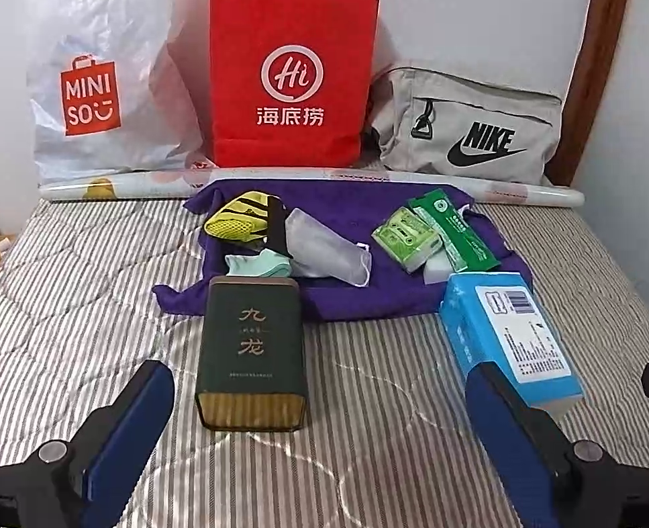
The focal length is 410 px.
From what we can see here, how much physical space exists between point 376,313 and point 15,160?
71.9 cm

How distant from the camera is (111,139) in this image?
467 millimetres

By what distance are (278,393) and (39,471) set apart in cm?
21.8

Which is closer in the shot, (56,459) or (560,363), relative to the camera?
(56,459)

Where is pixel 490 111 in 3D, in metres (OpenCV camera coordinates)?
(0.264, -0.238, 0.582)

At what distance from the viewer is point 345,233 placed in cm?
51.1

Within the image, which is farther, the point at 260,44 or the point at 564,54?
the point at 564,54

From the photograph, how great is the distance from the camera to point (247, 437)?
30.6 centimetres

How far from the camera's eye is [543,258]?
536 millimetres

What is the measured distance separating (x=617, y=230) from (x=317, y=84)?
25.20 inches

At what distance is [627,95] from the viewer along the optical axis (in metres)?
0.592

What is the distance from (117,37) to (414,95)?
430mm

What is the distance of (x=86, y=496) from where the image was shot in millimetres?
62

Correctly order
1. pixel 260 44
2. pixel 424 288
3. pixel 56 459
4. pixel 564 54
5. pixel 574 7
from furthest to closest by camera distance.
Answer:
pixel 564 54 → pixel 574 7 → pixel 260 44 → pixel 424 288 → pixel 56 459

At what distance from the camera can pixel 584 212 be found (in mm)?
764

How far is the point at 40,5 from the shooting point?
0.368 metres

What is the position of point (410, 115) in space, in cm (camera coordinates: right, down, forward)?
(13.2, -22.7, 59.3)

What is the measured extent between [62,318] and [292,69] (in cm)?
42.3

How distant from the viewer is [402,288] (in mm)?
403

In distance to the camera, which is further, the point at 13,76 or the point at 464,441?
the point at 13,76

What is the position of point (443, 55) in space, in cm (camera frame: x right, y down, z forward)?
(21.3, -36.8, 64.3)

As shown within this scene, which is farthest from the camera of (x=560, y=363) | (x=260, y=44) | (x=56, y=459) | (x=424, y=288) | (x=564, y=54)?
(x=564, y=54)

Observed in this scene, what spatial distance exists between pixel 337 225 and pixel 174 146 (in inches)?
9.88
